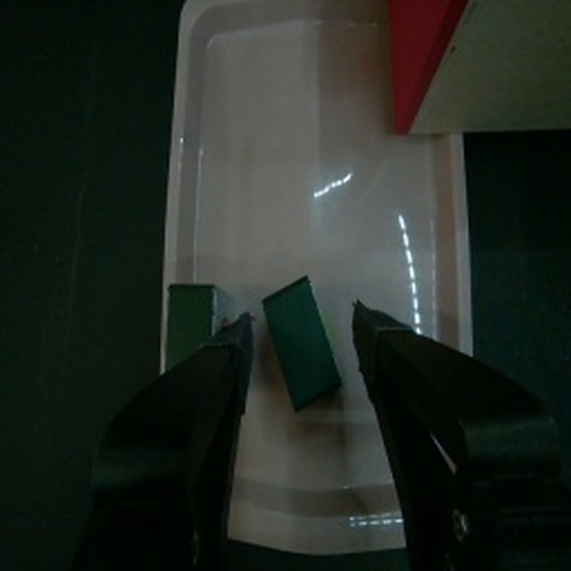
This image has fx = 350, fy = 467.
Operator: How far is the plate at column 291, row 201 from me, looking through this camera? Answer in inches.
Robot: ~7.3 inches.
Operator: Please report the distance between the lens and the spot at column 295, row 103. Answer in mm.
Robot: ~193 millimeters.
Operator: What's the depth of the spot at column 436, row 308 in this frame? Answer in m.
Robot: ~0.173 meters.
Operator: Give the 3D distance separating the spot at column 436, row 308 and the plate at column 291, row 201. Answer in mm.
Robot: ~84 millimeters.
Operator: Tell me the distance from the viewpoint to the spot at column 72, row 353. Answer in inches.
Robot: ~7.2 inches.
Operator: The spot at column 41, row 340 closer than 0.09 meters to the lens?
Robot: Nope.
